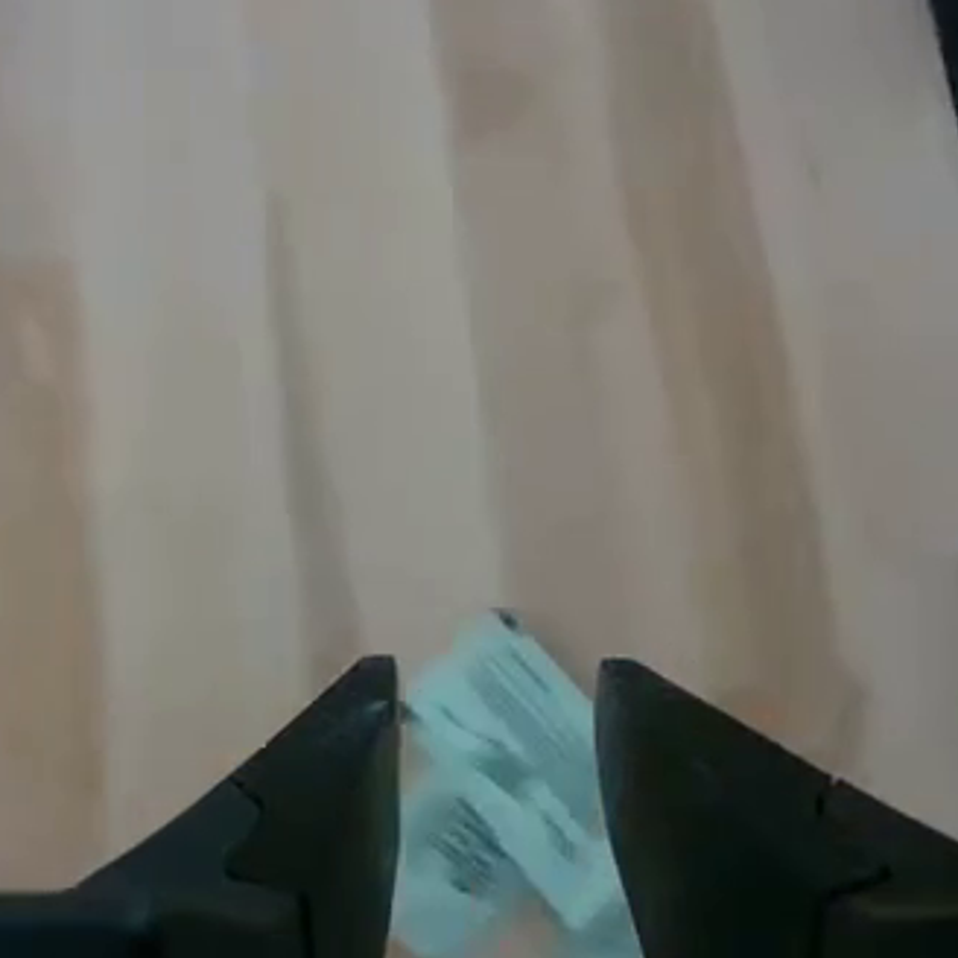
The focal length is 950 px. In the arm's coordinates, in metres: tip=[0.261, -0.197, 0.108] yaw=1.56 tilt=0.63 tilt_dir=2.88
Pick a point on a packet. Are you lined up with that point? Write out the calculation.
Packet: pixel (492, 790)
Spot straight below the gripper: (379, 737)
Gap right in the image ≈ 0.023 m
Gap up in the image ≈ -0.011 m
Image right, in the arm's axes = (cos(yaw), sin(yaw)) = (cos(1.56), sin(1.56)) = (0.011, 1.000)
Image up, in the arm's axes = (-sin(yaw), cos(yaw)) = (-1.000, 0.011)
Move = gap right · image right + gap up · image up = 0.023 · (0.011, 1.000) + (-0.011) · (-1.000, 0.011) = (0.011, 0.023) m
Target = tip + move = (0.261, -0.197) + (0.011, 0.023) = (0.272, -0.174) m
Length of the move = √(0.011² + 0.023²) = 0.025 m
Lined up (within 0.02 m)? 0.025 ≥ 0.02, so no
